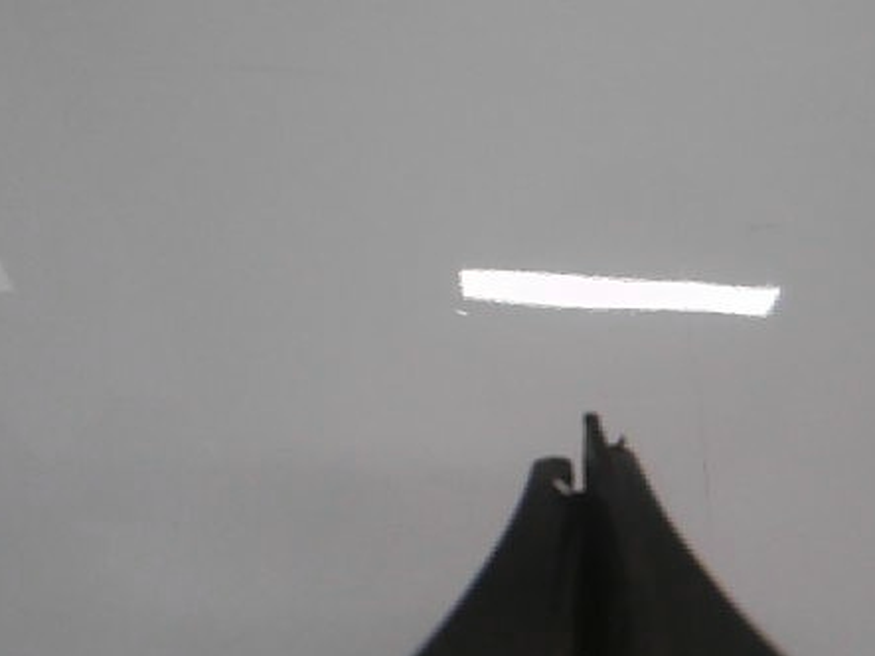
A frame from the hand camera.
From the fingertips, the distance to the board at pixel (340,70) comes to 29.6 cm.
